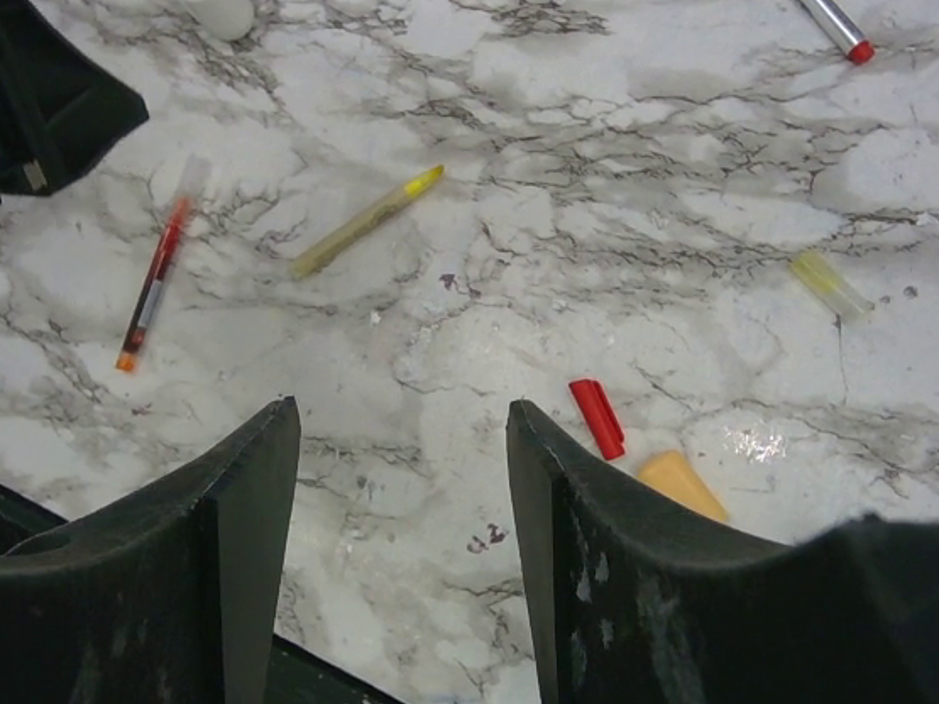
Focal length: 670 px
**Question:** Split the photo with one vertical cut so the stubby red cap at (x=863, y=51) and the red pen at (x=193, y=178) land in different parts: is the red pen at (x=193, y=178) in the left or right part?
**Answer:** Left.

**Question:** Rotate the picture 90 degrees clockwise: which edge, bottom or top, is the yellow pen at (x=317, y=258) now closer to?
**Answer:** Top.

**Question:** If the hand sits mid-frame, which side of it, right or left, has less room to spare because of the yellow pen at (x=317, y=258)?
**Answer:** Left.

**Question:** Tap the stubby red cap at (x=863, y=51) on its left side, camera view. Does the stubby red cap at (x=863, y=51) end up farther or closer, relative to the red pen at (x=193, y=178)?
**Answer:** Farther.

